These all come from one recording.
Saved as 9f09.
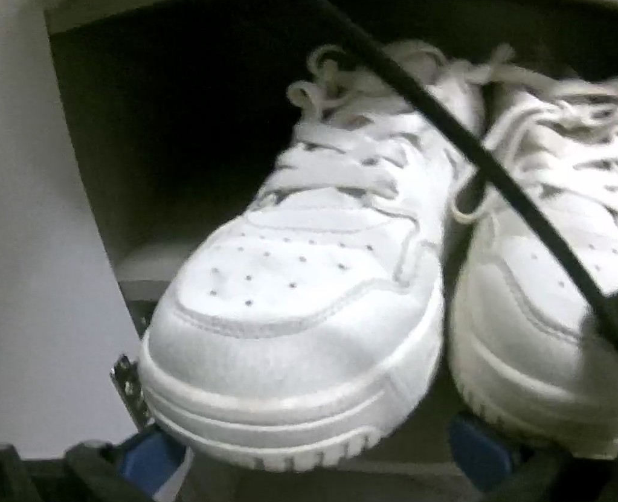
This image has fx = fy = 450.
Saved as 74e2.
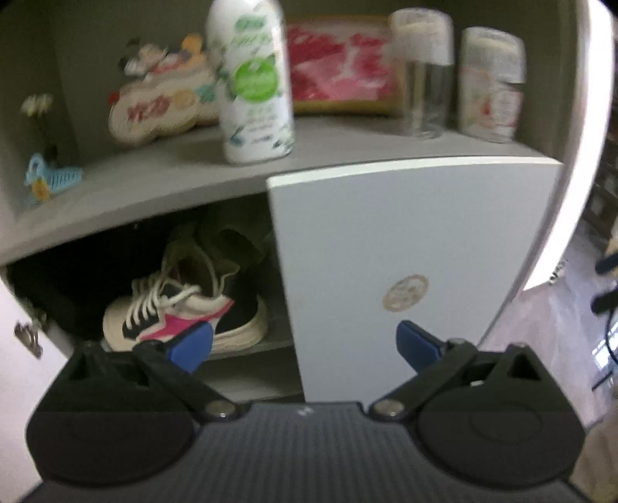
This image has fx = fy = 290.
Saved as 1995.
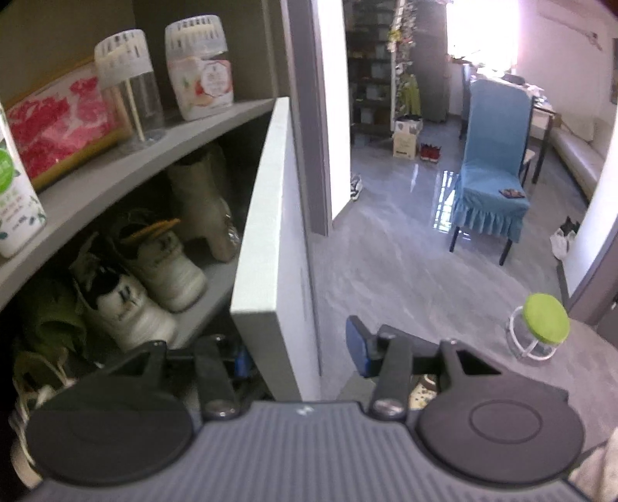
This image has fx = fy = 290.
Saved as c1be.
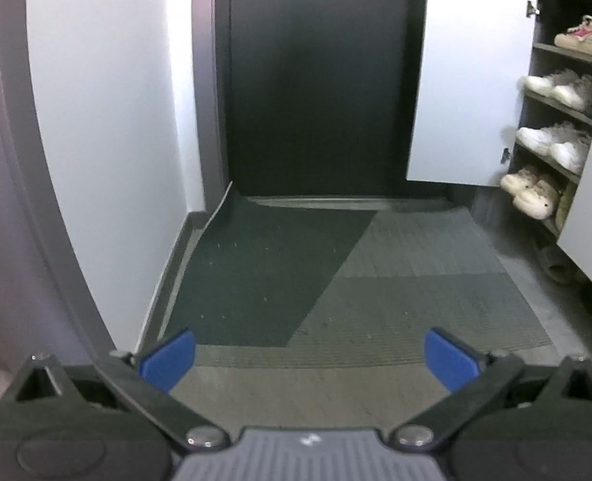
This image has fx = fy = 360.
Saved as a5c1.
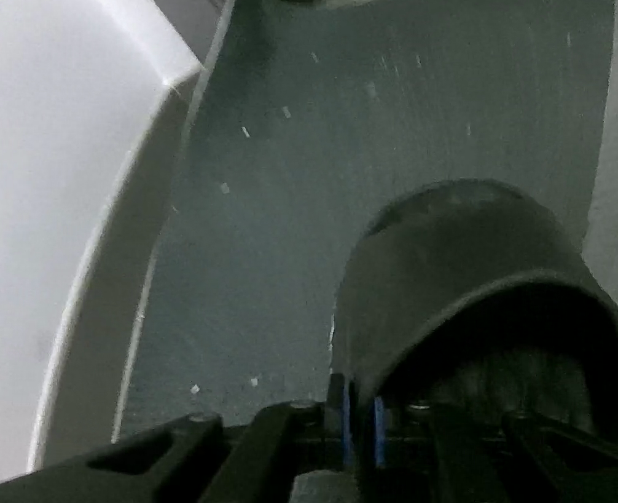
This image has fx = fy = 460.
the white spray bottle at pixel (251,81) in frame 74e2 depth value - 188 millimetres.
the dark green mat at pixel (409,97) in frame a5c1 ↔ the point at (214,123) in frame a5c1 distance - 290 millimetres.
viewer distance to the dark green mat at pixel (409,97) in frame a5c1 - 466 millimetres.
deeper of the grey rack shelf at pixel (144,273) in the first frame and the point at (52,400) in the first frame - The grey rack shelf at pixel (144,273) in the first frame.
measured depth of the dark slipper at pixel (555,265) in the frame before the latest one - 1026 millimetres.
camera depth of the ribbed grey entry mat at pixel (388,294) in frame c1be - 956 millimetres.
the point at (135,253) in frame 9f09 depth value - 274 millimetres.
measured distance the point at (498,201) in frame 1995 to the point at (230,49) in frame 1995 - 1311 millimetres.
